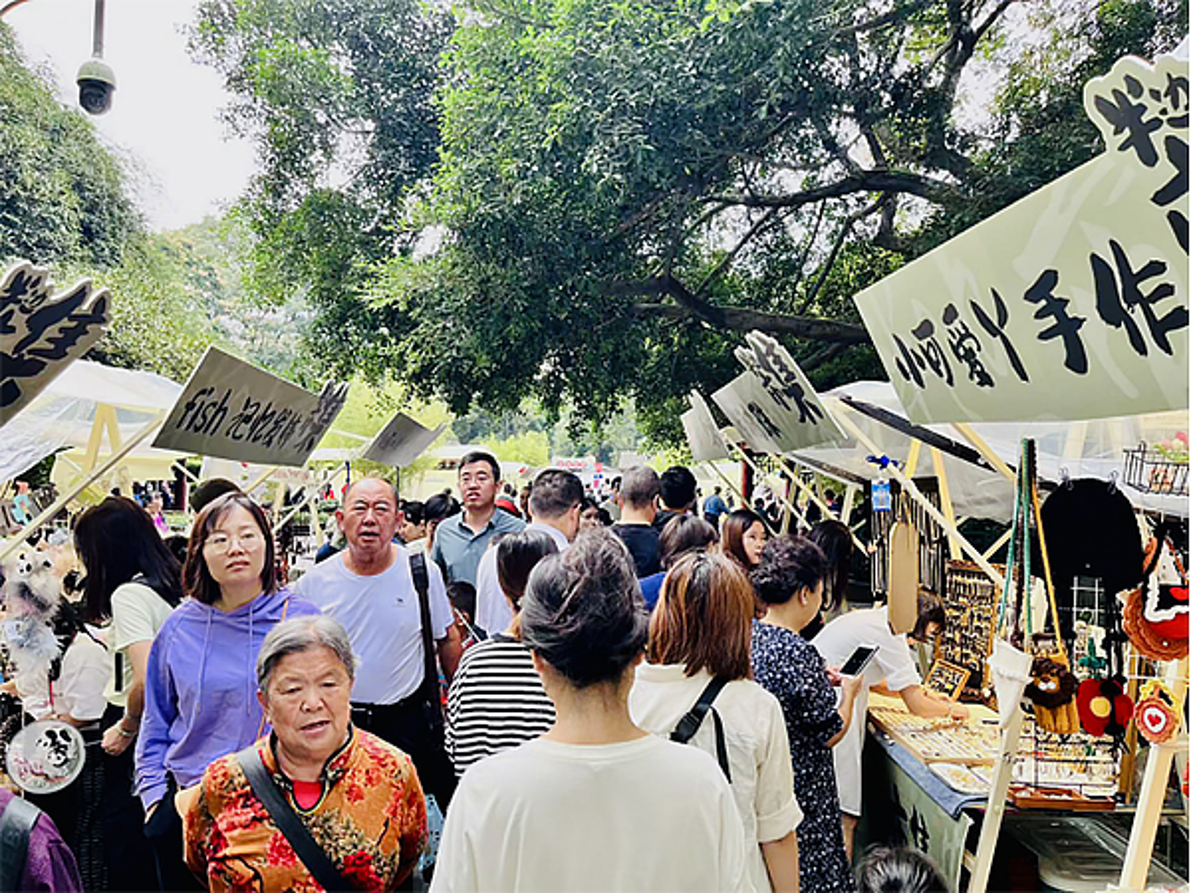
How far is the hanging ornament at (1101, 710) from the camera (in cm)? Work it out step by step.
Edges: (1100, 677), (1100, 737)
Real size ≈ 20.2 cm
Apparent size = 737 - 677 = 60 px
Focal length ≈ 940 px
Distance from the camera = focal length × real size / apparent size = 940 × 20.2 / 60 = 316.5 cm
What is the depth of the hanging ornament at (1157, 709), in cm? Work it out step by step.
Edges: (1156, 681), (1156, 745)
Real size ≈ 17.3 cm
Apparent size = 745 - 681 = 64 px
Distance from the camera = focal length × real size / apparent size = 940 × 17.3 / 64 = 254.1 cm
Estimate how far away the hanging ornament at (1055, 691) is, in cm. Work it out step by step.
Edges: (1051, 657), (1051, 733)
Real size ≈ 25.5 cm
Apparent size = 733 - 657 = 76 px
Distance from the camera = focal length × real size / apparent size = 940 × 25.5 / 76 = 315.4 cm
